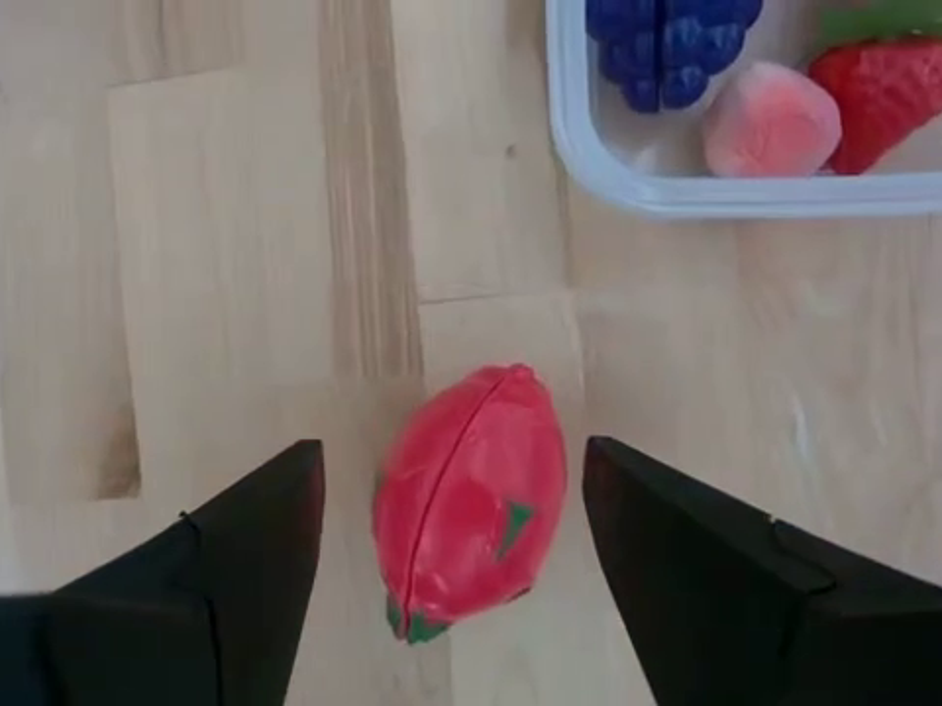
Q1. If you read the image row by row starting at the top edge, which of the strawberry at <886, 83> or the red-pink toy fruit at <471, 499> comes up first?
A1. the strawberry

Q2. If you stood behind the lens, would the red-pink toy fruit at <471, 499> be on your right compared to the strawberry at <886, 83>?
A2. no

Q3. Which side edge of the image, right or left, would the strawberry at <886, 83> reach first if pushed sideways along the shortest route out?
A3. right

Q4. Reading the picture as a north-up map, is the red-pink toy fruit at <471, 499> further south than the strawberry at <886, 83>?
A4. yes

